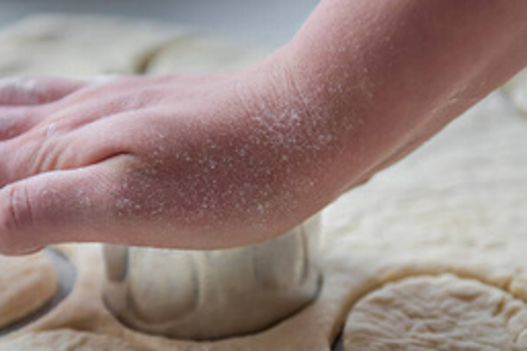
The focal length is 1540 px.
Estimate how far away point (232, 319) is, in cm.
51.2
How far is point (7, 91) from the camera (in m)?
0.550
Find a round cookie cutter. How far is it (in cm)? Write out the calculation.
Position in the image: (212, 286)
Edge pixels: (103, 298), (318, 274)
Span in the image = sqrt((318 - 103)**2 + (298 - 274)**2) = 216 px
Actual span ~ 7.2 cm
Distance = focal length * actual span / span in the image = 1540 * 7.2 / 216 = 51.3 cm
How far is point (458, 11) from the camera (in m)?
0.438
